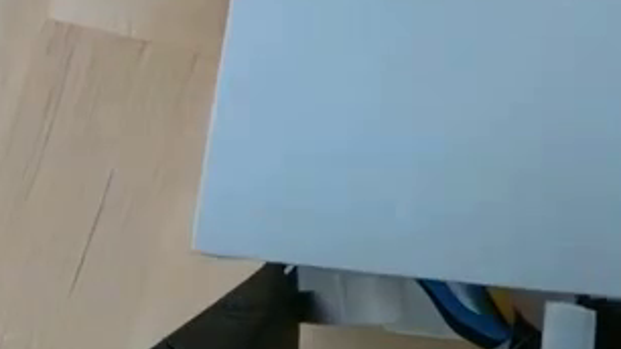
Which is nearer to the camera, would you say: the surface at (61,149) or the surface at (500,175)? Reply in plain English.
The surface at (500,175).
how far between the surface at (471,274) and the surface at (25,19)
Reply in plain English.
Just about 11.7 centimetres.
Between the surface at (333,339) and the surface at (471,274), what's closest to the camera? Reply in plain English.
That's the surface at (471,274).
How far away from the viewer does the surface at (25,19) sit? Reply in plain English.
About 14.8 centimetres from the camera.
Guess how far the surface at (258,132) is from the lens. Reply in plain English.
8.3 centimetres, roughly.
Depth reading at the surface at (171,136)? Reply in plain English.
The depth is 13.4 centimetres.
